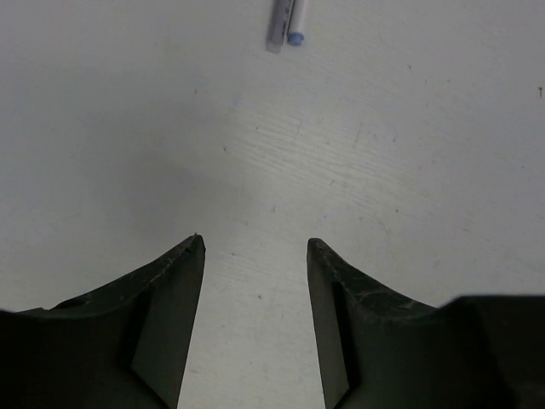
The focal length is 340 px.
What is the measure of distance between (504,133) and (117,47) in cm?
33.2

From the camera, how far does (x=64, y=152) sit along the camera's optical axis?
25.9 cm

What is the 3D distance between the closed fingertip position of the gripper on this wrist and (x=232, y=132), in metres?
0.14

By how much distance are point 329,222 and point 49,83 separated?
247mm

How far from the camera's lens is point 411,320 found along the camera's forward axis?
0.137ft

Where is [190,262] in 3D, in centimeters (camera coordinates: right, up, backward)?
(-2.8, -2.0, -12.3)

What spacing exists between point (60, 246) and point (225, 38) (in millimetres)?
213

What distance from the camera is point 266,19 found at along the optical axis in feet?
0.84

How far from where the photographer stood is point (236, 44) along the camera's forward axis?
0.26m

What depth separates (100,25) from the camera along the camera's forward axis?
0.801 ft

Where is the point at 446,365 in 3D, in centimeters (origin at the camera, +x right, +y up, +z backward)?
(2.1, -1.9, -3.9)

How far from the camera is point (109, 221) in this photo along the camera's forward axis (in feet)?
0.90

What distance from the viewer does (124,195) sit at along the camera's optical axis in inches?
10.64

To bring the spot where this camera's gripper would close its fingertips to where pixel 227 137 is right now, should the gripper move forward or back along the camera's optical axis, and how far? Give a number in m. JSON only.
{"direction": "forward", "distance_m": 0.121}

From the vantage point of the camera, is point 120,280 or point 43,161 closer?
point 120,280

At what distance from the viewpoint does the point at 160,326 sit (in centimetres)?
8.8

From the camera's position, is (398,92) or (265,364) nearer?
(398,92)

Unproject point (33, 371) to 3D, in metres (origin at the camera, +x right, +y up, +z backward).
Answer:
(-0.032, -0.023, -0.046)

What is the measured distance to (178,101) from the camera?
0.26 meters

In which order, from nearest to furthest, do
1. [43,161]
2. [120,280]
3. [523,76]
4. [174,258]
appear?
1. [120,280]
2. [174,258]
3. [43,161]
4. [523,76]

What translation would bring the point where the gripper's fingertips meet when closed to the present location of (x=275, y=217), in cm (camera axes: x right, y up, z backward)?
(1.3, 0.8, -13.8)

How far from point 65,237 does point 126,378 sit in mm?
242

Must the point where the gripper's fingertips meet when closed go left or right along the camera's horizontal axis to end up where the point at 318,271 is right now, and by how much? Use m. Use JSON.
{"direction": "right", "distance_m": 0.023}

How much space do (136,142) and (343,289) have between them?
0.23 metres

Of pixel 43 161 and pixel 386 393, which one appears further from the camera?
pixel 43 161

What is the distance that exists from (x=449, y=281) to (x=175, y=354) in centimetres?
29.8

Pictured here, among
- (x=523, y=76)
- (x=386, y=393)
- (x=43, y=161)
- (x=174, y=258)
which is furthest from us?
(x=523, y=76)
